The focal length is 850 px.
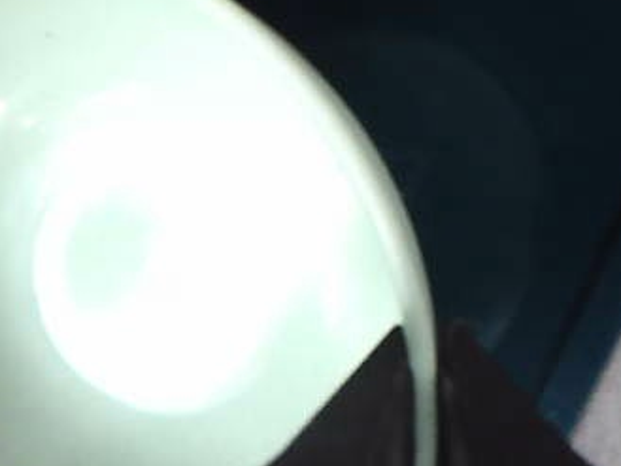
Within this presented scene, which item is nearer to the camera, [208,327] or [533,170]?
[208,327]

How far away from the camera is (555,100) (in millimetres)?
193

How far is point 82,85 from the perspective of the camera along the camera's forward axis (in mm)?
154

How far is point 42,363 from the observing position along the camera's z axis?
176 millimetres

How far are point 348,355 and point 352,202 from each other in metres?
0.027

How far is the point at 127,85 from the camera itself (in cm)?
15.2

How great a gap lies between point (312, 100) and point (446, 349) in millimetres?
40

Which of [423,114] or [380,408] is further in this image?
[423,114]

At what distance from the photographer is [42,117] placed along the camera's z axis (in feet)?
0.526

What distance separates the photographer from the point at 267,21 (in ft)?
0.702

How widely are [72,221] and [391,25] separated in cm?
8.6

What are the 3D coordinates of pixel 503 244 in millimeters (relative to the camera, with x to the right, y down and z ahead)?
(46, 3, 201)

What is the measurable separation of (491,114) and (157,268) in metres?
0.085

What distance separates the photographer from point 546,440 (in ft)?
0.297

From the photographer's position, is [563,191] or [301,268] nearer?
[301,268]

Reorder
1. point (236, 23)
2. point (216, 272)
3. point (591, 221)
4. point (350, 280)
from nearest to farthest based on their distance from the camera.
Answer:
point (236, 23) → point (350, 280) → point (216, 272) → point (591, 221)

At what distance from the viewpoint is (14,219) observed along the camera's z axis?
17.0 centimetres

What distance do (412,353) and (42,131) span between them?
8.7cm

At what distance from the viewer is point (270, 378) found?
0.162 metres

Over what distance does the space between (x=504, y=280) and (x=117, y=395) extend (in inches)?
3.50

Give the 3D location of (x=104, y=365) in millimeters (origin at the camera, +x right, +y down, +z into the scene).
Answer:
(-39, 25, 175)

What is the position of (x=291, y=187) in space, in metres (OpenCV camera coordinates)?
(-0.003, -0.008, 0.148)

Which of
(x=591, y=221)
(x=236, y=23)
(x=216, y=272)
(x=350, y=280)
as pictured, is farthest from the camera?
(x=591, y=221)
